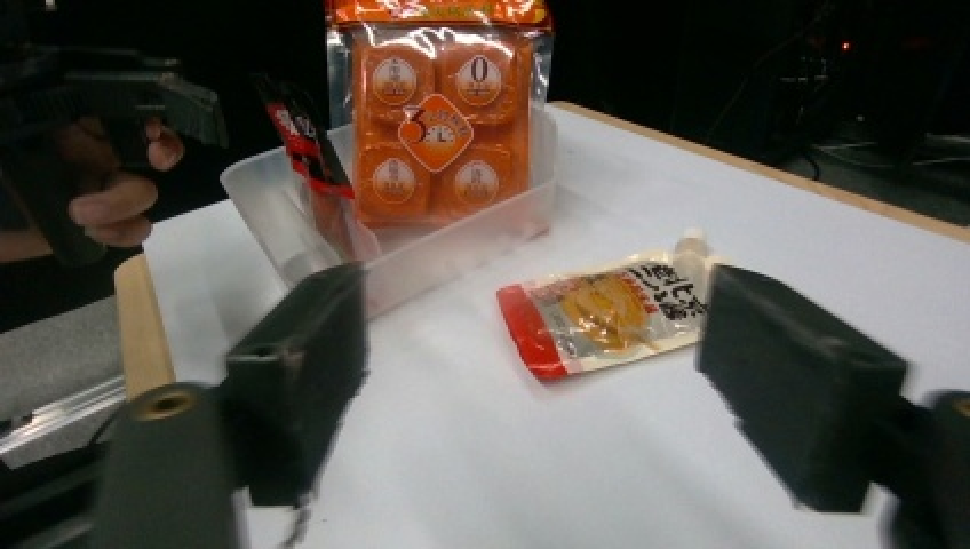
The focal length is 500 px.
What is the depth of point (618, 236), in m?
0.408
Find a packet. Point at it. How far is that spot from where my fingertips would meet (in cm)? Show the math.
Where the fingertips would meet: pixel (523, 302), depth ≈ 11.2 cm
Packet: pixel (440, 62), depth ≈ 38.9 cm
Forward = object depth - fingertip depth = 38.9 - 11.2 = 27.7 cm
Right of the fingertips ≈ -4.3 cm
Down from the fingertips ≈ -17.2 cm
Distance = √(forward² + right² + down²) = √(27.7² + (-4.3)² + (-17.2)²) = 32.9 cm
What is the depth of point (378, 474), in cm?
26.1
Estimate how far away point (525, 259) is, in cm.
39.8
